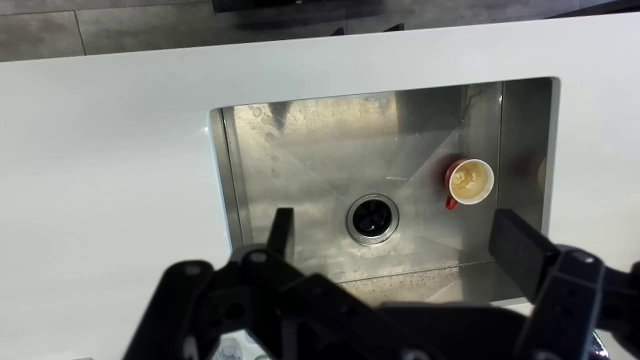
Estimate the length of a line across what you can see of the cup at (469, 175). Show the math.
Physical size: about 8.7 cm
Opposite edges: (469, 159), (470, 204)
Apparent size = sqrt((470 - 469)^2 + (204 - 159)^2) = 45 px
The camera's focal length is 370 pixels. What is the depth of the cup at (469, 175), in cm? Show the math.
Depth = focal length * physical size / apparent size = 370 * 8.7 / 45 = 71.5 cm
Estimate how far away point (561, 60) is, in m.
0.578
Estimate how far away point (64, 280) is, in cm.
58.4
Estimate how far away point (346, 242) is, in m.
0.736
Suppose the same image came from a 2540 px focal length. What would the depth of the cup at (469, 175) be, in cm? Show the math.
Depth = focal length * physical size / apparent size = 2540 * 8.7 / 45 = 491.1 cm
